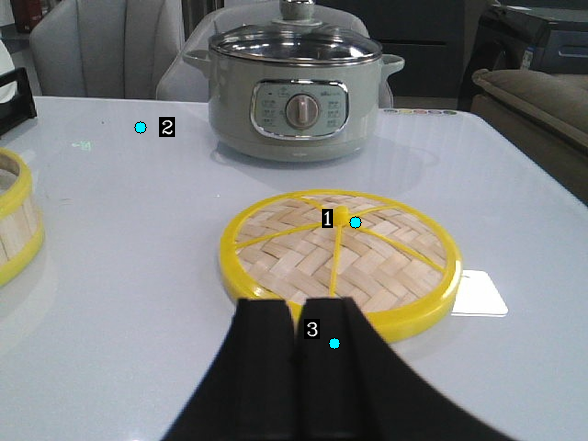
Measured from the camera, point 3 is 10 centimetres away.
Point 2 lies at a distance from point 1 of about 46 centimetres.
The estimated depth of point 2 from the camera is 73 centimetres.
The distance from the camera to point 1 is 42 centimetres.
